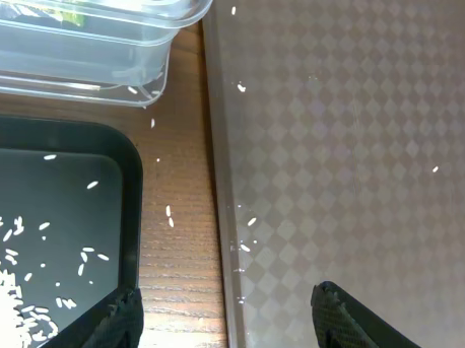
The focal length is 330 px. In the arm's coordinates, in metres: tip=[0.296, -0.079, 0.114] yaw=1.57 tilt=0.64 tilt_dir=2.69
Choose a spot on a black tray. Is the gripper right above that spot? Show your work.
Black tray: pixel (38, 192)
Spot straight below the gripper: (163, 255)
Error right in the picture ≈ -0.074 m
Error up in the picture ≈ 0.038 m
Picture right, in the arm's axes = (cos(yaw), sin(yaw)) = (cos(1.57), sin(1.57)) = (0.001, 1.000)
Picture up, in the arm's axes = (-sin(yaw), cos(yaw)) = (-1.000, 0.001)
Move = error right · picture right + error up · picture up = -0.074 · (0.001, 1.000) + 0.038 · (-1.000, 0.001) = (-0.038, -0.074) m
Goal = tip + move = (0.296, -0.079) + (-0.038, -0.074) = (0.258, -0.153) m
Length of the move = √((-0.038)² + (-0.074)²) = 0.083 m
Lined up (within 0.02 m)? 0.083 ≥ 0.02, so no
